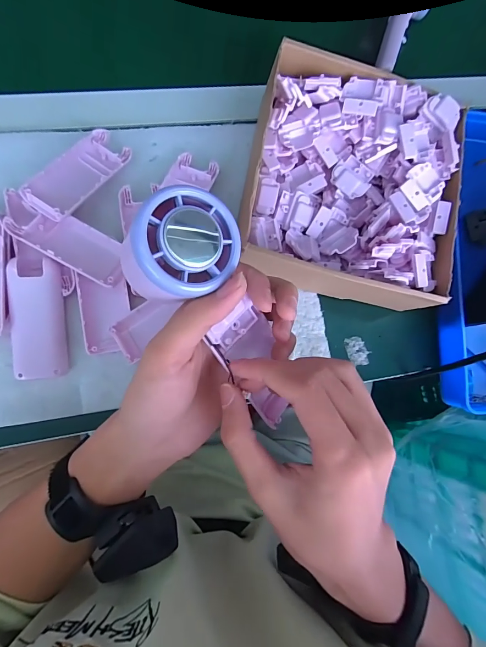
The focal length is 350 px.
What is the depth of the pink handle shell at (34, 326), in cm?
30.5
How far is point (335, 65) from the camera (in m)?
0.310
